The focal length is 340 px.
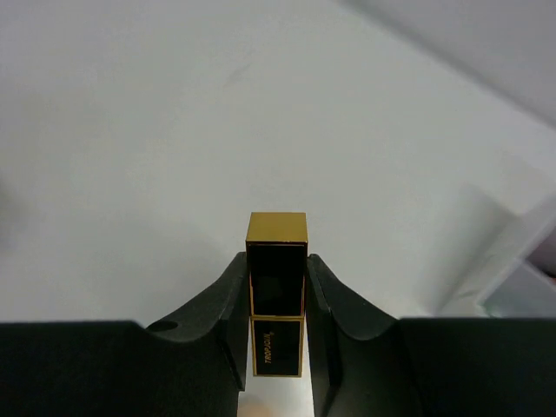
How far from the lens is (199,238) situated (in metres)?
0.348

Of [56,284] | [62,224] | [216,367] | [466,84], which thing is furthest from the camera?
[466,84]

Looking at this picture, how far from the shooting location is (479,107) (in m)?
0.436

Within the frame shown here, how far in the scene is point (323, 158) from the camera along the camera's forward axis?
1.289 feet

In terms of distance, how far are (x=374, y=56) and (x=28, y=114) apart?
439 millimetres

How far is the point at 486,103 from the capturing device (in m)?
0.440

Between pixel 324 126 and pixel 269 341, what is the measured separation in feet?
1.039

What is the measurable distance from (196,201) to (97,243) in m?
0.105

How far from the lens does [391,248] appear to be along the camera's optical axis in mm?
355

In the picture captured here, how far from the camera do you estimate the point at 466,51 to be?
456 millimetres

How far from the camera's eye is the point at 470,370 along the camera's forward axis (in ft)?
0.102

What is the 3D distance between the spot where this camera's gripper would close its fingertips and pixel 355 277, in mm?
210

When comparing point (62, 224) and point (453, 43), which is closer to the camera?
point (62, 224)

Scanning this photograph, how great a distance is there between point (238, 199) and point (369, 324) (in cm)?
30.2

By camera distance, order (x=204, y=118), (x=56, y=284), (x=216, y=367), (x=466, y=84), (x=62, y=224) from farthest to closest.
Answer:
(x=466, y=84), (x=204, y=118), (x=62, y=224), (x=56, y=284), (x=216, y=367)

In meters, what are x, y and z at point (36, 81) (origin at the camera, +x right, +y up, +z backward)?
(-0.304, 0.162, -0.415)

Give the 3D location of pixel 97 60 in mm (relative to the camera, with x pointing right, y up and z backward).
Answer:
(-239, 195, -433)

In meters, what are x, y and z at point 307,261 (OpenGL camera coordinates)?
(0.009, -0.019, -0.134)

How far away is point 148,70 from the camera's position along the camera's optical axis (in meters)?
0.431

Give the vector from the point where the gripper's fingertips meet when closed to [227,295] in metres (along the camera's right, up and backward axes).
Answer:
(-0.014, -0.002, 0.051)

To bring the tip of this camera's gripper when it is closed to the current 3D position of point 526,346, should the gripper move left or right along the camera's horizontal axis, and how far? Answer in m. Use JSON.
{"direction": "right", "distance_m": 0.026}

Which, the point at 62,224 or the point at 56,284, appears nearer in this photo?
the point at 56,284

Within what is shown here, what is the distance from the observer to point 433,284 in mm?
342

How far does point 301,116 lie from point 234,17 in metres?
0.192

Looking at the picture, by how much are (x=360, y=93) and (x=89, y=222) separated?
1.146 ft

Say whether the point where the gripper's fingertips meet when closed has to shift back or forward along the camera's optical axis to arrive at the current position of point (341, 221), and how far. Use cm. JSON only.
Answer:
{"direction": "forward", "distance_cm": 21.5}

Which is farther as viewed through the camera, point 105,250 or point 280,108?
point 280,108
